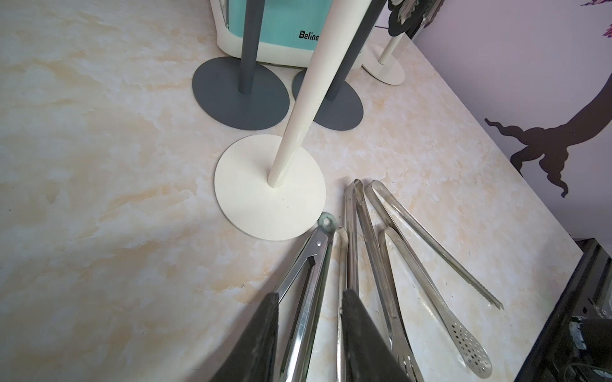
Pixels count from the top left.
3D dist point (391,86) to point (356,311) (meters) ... 0.515
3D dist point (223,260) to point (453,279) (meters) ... 0.312
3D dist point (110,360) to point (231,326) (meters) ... 0.084
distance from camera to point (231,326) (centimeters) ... 19.0
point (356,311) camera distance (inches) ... 3.1
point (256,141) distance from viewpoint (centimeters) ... 28.4
